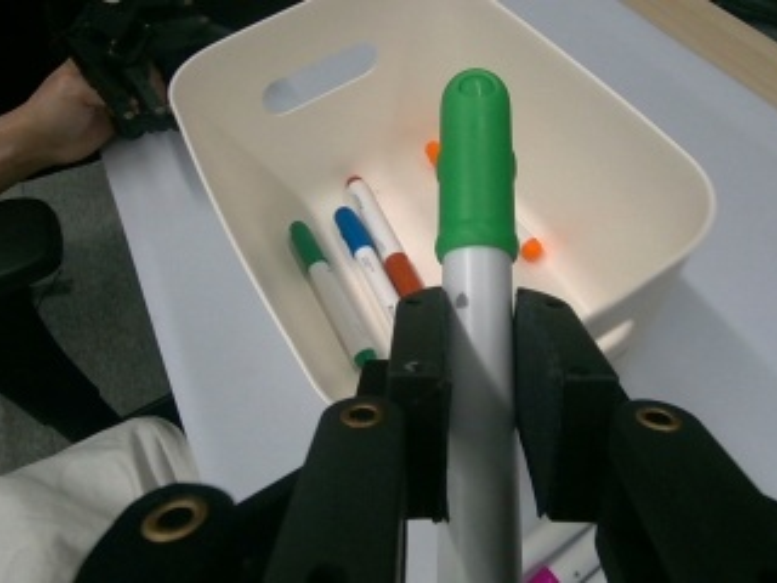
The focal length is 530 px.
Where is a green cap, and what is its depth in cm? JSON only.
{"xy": [474, 159], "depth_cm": 11.4}
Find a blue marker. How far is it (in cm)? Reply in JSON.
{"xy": [346, 219], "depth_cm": 38.9}
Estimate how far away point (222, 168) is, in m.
0.316
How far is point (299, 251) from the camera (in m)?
0.376
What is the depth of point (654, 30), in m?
0.483
